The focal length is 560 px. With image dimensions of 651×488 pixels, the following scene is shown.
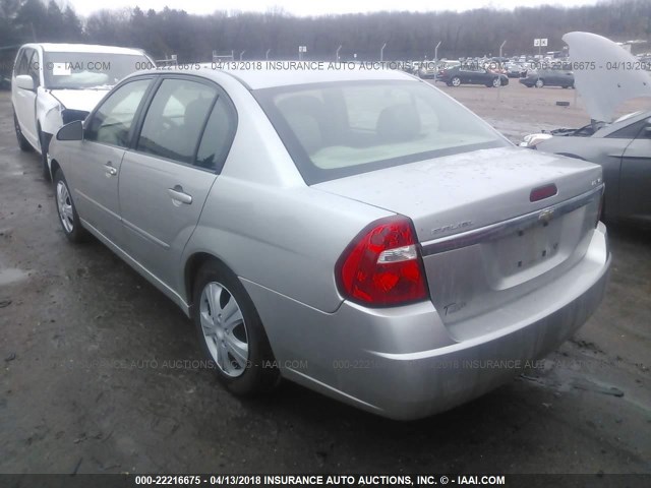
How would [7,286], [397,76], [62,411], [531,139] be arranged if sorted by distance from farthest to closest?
[531,139] → [7,286] → [397,76] → [62,411]

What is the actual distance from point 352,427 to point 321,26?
65820 millimetres

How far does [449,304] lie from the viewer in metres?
2.12

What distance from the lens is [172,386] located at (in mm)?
2973

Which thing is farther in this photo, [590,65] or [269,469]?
[590,65]

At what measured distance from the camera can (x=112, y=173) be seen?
3705 millimetres

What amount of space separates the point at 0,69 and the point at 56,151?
36.2 meters

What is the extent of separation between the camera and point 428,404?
209 cm

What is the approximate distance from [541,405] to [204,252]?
72.0 inches

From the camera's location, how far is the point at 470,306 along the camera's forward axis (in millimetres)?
2186

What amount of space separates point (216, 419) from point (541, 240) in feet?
5.63

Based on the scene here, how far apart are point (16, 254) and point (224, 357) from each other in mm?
3073

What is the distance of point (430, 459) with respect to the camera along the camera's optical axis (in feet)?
7.97

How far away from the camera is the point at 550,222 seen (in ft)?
8.10

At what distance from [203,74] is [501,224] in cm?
184

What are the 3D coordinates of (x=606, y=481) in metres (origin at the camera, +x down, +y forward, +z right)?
(0.96, 2.27, 1.14)

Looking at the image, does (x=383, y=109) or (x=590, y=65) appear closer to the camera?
(x=383, y=109)

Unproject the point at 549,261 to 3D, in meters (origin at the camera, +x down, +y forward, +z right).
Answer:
(0.08, 2.53, 1.01)

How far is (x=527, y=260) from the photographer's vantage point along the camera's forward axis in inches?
94.4

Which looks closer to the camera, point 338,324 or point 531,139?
point 338,324

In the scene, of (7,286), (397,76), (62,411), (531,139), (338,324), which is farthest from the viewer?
(531,139)

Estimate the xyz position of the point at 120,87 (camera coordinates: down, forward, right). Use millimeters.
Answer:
(-1127, 4066, -1480)

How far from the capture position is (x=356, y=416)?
2.74 m
